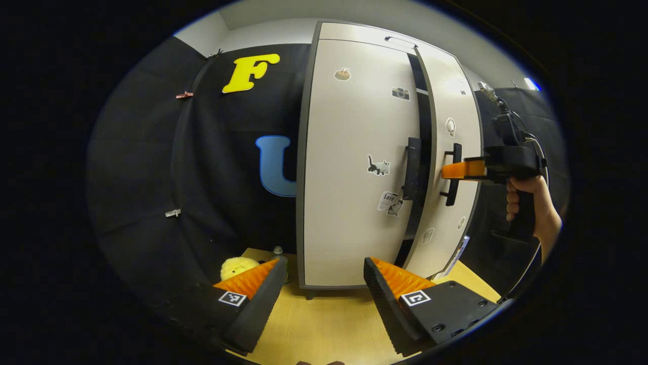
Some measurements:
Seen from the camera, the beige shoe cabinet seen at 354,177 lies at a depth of 33.8 centimetres.
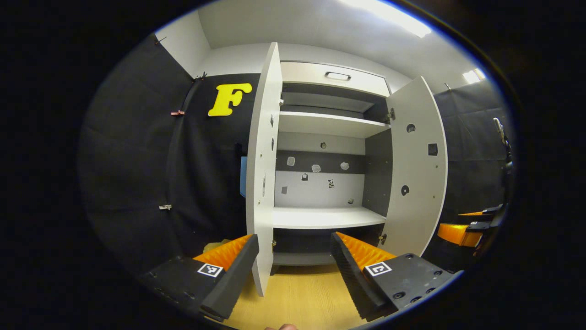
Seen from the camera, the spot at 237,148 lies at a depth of 74.9 centimetres.
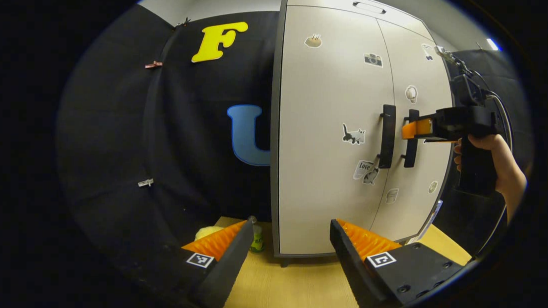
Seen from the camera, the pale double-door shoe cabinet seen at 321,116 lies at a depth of 30.2 centimetres.
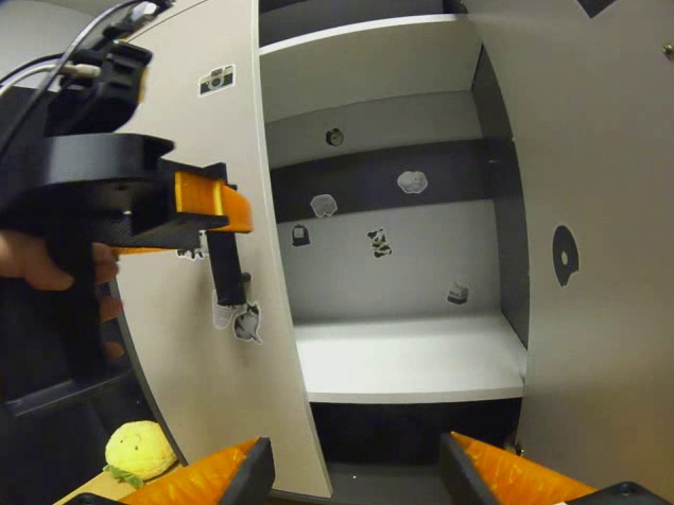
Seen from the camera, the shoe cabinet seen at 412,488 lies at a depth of 35.0 centimetres.
